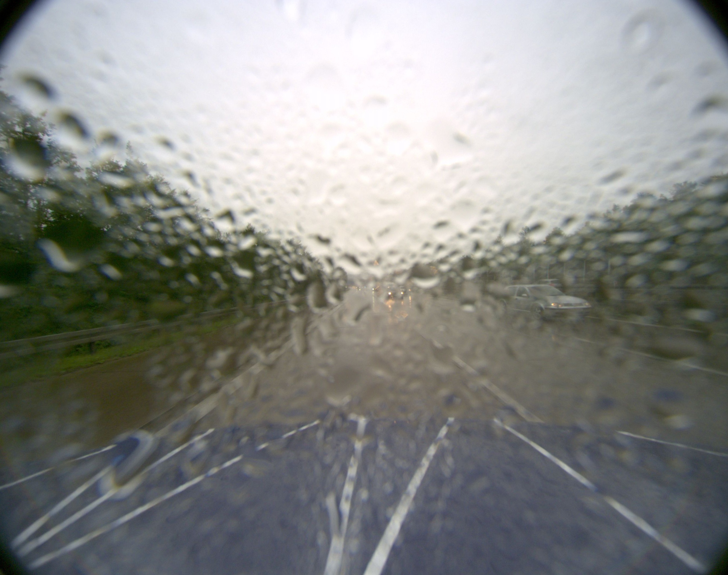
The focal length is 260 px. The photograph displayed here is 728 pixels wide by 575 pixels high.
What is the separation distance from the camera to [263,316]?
1493 centimetres

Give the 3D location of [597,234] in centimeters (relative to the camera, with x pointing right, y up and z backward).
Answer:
(3618, 866, -3989)

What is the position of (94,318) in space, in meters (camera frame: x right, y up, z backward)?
(-10.68, -1.12, -10.08)

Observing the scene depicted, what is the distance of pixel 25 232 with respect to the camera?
8660 millimetres

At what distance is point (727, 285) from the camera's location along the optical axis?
2485 cm

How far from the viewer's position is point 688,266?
2775 centimetres

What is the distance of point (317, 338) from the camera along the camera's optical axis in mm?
8713

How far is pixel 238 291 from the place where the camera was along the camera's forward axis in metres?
21.1

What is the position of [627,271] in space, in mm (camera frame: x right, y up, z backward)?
(36429, 2605, -35535)

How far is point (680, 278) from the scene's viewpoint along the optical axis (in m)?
28.9

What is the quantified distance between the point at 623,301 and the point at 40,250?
22.9 m

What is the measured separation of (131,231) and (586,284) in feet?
181

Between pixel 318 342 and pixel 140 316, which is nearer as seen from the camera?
pixel 318 342

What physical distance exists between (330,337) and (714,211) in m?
44.2

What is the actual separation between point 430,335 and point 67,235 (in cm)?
1312

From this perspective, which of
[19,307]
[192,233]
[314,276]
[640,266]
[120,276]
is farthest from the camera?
[314,276]

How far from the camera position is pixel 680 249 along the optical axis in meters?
31.3

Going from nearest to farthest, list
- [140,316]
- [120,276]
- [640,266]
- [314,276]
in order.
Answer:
1. [120,276]
2. [140,316]
3. [640,266]
4. [314,276]

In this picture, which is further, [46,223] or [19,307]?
[46,223]

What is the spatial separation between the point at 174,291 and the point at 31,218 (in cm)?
622

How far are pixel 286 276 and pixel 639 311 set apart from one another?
111 ft

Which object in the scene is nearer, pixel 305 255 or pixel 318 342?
pixel 318 342

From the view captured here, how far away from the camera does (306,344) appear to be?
7.75 meters
